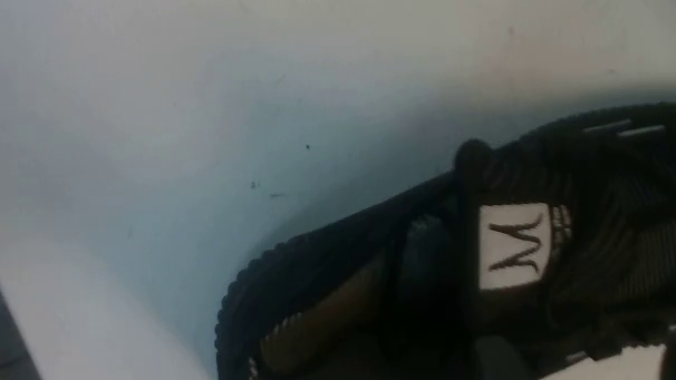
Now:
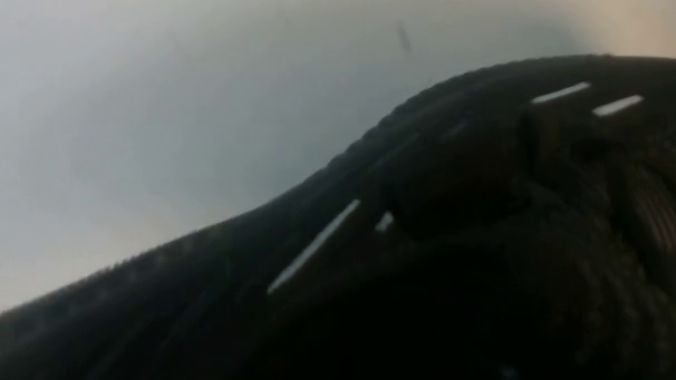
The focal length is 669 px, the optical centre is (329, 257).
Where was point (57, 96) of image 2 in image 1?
[148, 45]
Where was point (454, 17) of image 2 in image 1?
out of view
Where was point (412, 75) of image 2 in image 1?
[431, 3]
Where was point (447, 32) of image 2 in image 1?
out of view
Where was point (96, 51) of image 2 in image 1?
[177, 8]
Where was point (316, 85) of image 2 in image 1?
[353, 18]
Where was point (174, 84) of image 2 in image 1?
[240, 28]
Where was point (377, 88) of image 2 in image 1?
[404, 16]
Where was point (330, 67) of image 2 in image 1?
[364, 3]
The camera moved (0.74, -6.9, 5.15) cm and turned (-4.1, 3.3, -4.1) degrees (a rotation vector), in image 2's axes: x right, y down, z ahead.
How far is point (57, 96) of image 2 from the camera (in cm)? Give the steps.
Same point in image 1: (148, 45)
Lens distortion: small
Without the rotation = (148, 45) rotated by (4.1, -3.3, 4.1) degrees = (119, -28)
Disparity in y = -28 - 96 = -124 px
Pixels from centre = -28 - 257 = -285 px
Depth = (focal length · move down - pixels from centre · move ahead) / disparity = (669 · (-6.9) - (-285) · 5.15) / (-124) = (-4616.1 - (-1467.75)) / (-124) = -3148.35 / (-124) = 25.4 cm
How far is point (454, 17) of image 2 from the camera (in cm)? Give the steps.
Same point in image 1: out of view, so can't triangulate
Depth by eye ≈ 26.2 cm
